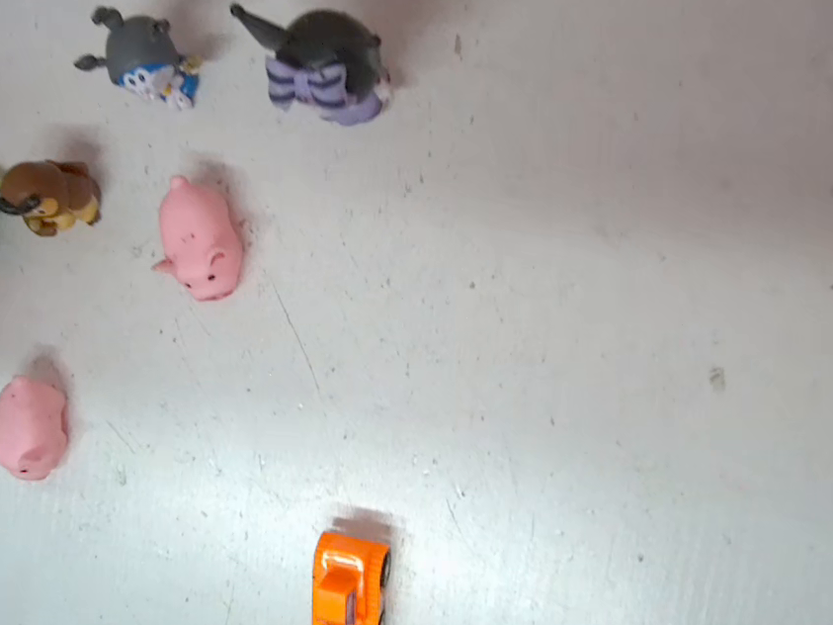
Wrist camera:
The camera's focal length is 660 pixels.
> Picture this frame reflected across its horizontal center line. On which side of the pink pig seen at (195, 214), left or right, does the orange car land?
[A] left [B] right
[B] right
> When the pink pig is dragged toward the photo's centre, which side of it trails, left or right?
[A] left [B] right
[A] left
